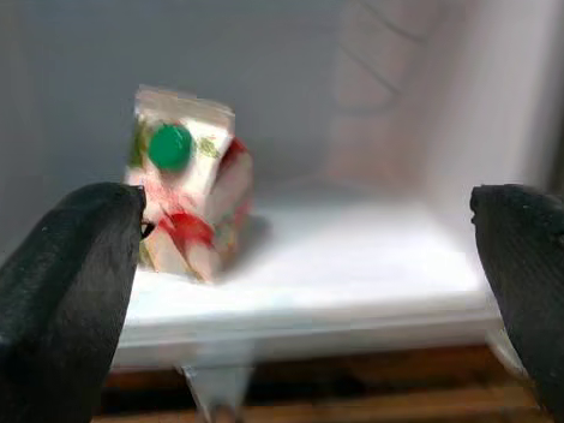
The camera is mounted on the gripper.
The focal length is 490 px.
- Please check if the carton near x=190, y=162's width goes beyond 5 cm.
- yes
